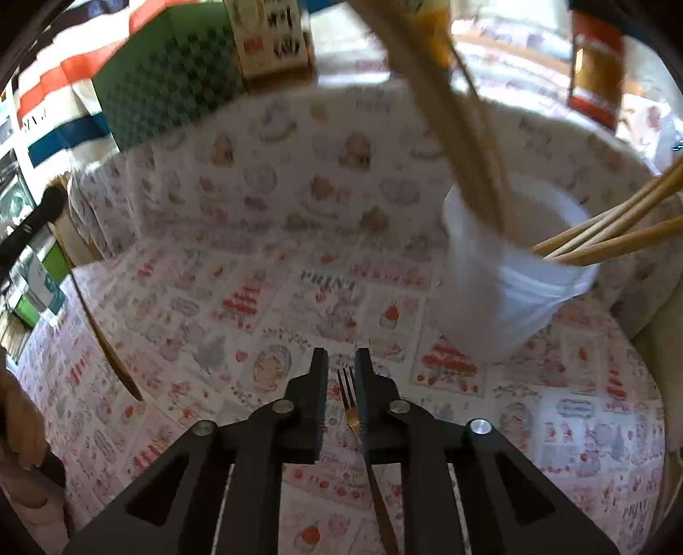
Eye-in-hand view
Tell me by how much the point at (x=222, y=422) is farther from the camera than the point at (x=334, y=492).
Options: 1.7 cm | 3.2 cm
3.2 cm
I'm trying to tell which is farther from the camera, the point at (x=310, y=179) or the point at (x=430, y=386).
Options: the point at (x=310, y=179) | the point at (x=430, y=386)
the point at (x=310, y=179)
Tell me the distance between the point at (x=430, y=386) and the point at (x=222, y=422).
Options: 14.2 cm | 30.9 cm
14.2 cm
